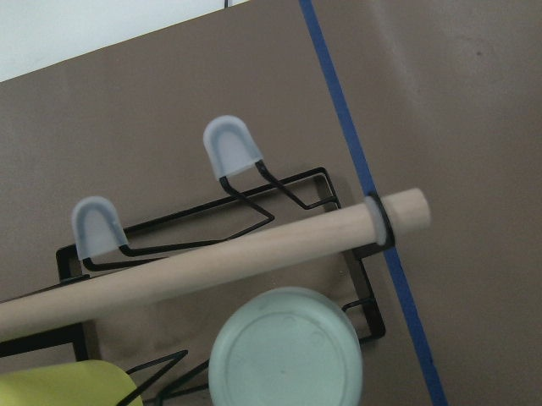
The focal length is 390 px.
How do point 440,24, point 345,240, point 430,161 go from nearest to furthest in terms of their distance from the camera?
point 345,240 → point 430,161 → point 440,24

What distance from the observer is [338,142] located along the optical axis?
32.0 cm

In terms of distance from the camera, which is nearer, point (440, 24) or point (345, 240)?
point (345, 240)

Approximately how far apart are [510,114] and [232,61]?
232mm

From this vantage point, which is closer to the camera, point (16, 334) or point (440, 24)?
point (16, 334)

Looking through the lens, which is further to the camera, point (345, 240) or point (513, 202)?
point (513, 202)

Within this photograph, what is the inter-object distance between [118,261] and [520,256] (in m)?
0.309

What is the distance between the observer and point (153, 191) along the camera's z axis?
0.333 metres

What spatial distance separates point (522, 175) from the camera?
297mm

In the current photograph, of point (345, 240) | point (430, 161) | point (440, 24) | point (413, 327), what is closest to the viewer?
point (345, 240)

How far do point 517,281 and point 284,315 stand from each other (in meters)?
0.219

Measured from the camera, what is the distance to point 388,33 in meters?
0.333

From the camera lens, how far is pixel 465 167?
303 millimetres

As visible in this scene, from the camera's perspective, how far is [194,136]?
1.109ft

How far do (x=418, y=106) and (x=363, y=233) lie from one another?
0.749 ft

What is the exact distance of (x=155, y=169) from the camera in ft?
1.106

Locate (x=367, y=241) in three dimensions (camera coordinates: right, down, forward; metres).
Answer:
(0.031, 0.012, 0.129)

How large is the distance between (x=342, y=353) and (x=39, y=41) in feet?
1.801

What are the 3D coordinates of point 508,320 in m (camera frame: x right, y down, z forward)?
(0.169, 0.082, 0.279)

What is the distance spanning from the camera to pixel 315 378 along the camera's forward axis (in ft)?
0.469

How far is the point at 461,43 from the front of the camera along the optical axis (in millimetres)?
323

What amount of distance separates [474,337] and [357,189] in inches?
5.30

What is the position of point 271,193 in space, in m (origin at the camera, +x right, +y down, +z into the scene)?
(0.000, -0.009, 0.317)
